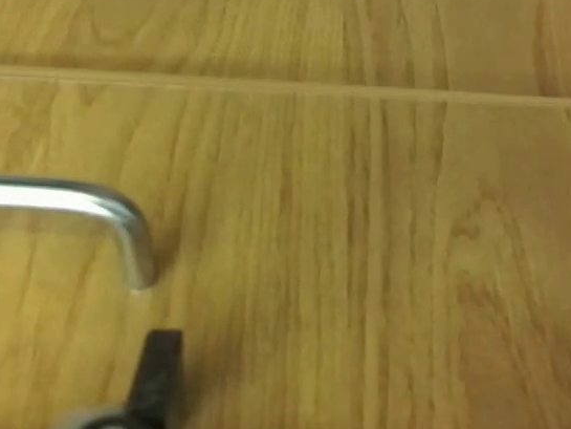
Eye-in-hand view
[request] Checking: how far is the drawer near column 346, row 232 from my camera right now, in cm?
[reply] 20
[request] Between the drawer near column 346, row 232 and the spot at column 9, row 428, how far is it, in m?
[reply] 0.10
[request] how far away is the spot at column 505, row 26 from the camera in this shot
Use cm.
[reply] 28
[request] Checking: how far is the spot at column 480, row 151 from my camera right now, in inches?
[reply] 9
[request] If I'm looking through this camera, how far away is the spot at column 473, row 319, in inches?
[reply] 7
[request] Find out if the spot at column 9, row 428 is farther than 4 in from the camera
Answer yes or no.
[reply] yes
